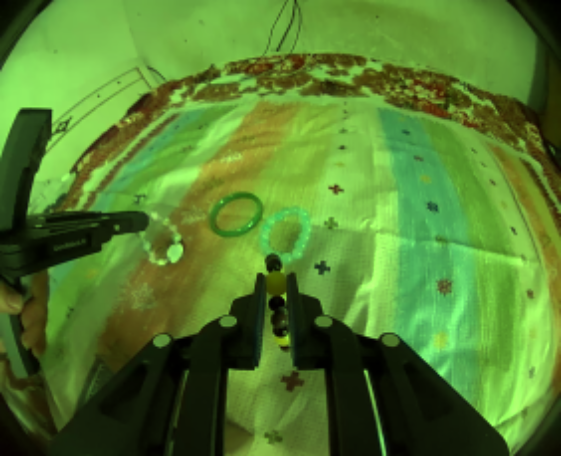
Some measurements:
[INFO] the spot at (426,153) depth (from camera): 32 cm
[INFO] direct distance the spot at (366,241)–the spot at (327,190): 9 cm
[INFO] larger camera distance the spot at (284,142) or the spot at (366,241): The spot at (284,142)
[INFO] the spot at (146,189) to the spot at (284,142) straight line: 28 cm
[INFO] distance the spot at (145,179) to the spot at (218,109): 31 cm
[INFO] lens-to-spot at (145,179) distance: 38 cm
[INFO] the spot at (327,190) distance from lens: 28 cm
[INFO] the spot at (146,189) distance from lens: 35 cm
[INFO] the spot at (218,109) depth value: 54 cm
